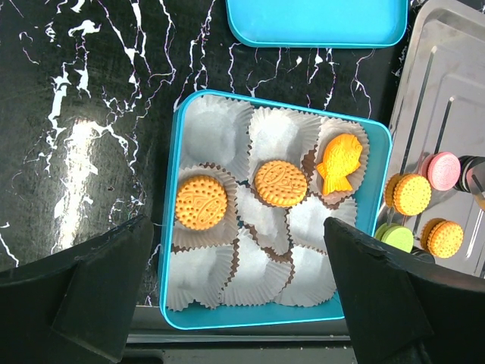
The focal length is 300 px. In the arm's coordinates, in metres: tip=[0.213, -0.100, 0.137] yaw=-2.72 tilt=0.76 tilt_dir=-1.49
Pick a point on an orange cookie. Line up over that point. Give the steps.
Orange cookie: pixel (201, 204)
Where the gripper would land: (201, 186)
Error right in the image ≈ -0.001 m
Error up in the image ≈ -0.016 m
Image right, in the arm's axes = (cos(yaw), sin(yaw)) = (cos(-2.72), sin(-2.72)) = (-0.912, -0.409)
Image up, in the arm's axes = (-sin(yaw), cos(yaw)) = (0.409, -0.912)
Move = error right · image right + error up · image up = -0.001 · (-0.912, -0.409) + (-0.016) · (0.409, -0.912) = (-0.006, 0.015) m
Target = tip + move = (0.213, -0.100) + (-0.006, 0.015) = (0.207, -0.085) m
Length of the move = √((-0.006)² + 0.015²) = 0.016 m
Lined up already (within 0.02 m)? 0.016 < 0.02, so yes
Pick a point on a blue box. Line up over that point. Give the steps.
Blue box: pixel (195, 318)
Where the gripper would land: (201, 186)
Error right in the image ≈ -0.012 m
Error up in the image ≈ -0.107 m
Image right, in the arm's axes = (cos(yaw), sin(yaw)) = (cos(-2.72), sin(-2.72)) = (-0.912, -0.409)
Image up, in the arm's axes = (-sin(yaw), cos(yaw)) = (0.409, -0.912)
Move = error right · image right + error up · image up = -0.012 · (-0.912, -0.409) + (-0.107) · (0.409, -0.912) = (-0.033, 0.102) m
Target = tip + move = (0.213, -0.100) + (-0.033, 0.102) = (0.180, 0.002) m
Length of the move = √((-0.033)² + 0.102²) = 0.107 m
Lined up already (within 0.02 m)? 0.107 ≥ 0.02, so no
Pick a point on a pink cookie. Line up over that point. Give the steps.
Pink cookie: pixel (443, 170)
Where the gripper would land: (201, 186)
Error right in the image ≈ 0.287 m
Error up in the image ≈ 0.006 m
Image right, in the arm's axes = (cos(yaw), sin(yaw)) = (cos(-2.72), sin(-2.72)) = (-0.912, -0.409)
Image up, in the arm's axes = (-sin(yaw), cos(yaw)) = (0.409, -0.912)
Move = error right · image right + error up · image up = 0.287 · (-0.912, -0.409) + 0.006 · (0.409, -0.912) = (-0.259, -0.123) m
Target = tip + move = (0.213, -0.100) + (-0.259, -0.123) = (-0.046, -0.223) m
Length of the move = √((-0.259)² + (-0.123)²) = 0.287 m
Lined up already (within 0.02 m)? 0.287 ≥ 0.02, so no
